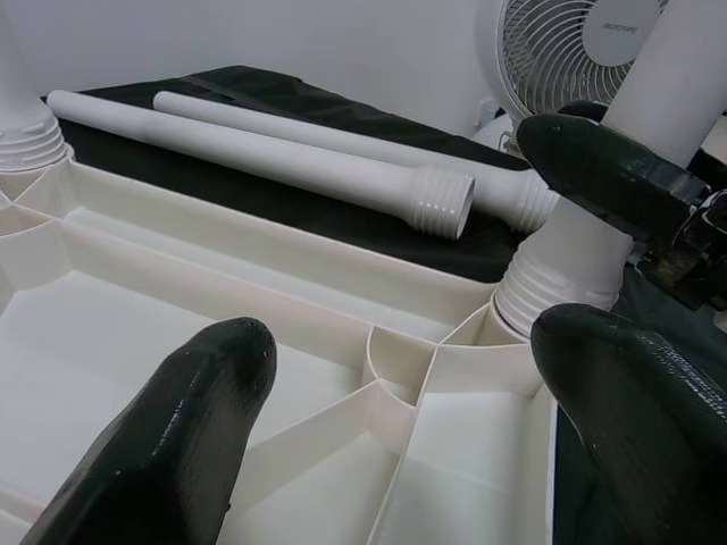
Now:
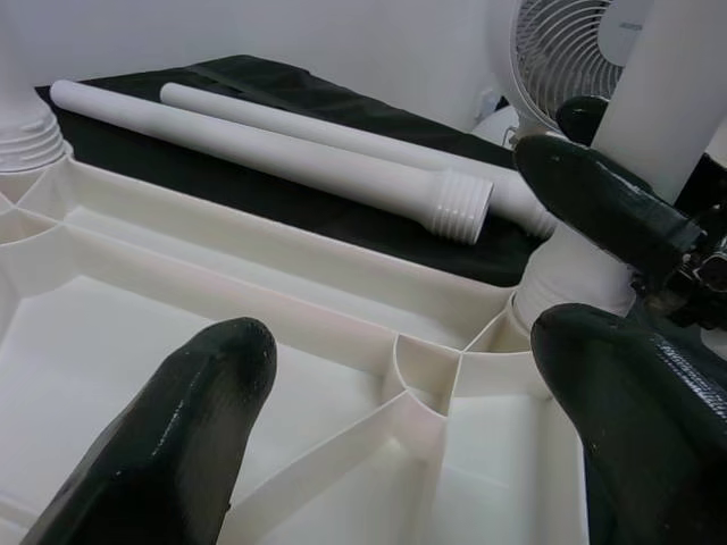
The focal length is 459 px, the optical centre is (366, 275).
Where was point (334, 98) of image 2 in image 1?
[325, 102]
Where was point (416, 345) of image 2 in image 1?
[391, 333]
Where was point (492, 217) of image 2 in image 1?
[475, 213]
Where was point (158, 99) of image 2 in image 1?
[151, 106]
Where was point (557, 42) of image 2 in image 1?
[542, 43]
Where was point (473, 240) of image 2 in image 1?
[455, 234]
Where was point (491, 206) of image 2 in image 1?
[474, 201]
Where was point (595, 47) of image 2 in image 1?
[581, 48]
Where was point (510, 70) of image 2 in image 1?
[498, 72]
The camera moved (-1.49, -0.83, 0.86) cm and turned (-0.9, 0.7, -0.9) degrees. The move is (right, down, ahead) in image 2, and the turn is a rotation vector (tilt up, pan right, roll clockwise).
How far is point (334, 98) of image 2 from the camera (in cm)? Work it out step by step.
Match in image 1: (325, 102)
Lens distortion: small
With the camera's turn undone = (325, 102) rotated by (0.9, -0.7, 0.9) degrees = (322, 93)
Parallax in x = 322 − 334 = -12 px
Pixels from centre = 322 − 366 = -44 px
Depth = (focal length × move right − pixels from centre × move ahead) ÷ parallax = (459 × (-1.49) − (-44) × 0.86) ÷ (-12) = (-683.91 − (-37.84)) ÷ (-12) = -646.07 ÷ (-12) = 53.8 cm
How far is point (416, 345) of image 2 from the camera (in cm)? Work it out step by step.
Match in image 1: (391, 333)
Lens distortion: small
With the camera's turn undone = (391, 333) rotated by (0.9, -0.7, 0.9) degrees = (384, 326)
Parallax in x = 384 − 416 = -32 px
Pixels from centre = 384 − 366 = 18 px
Depth = (focal length × move right − pixels from centre × move ahead) ÷ parallax = (459 × (-1.49) − 18 × 0.86) ÷ (-32) = (-683.91 − 15.48) ÷ (-32) = -699.39 ÷ (-32) = 21.9 cm
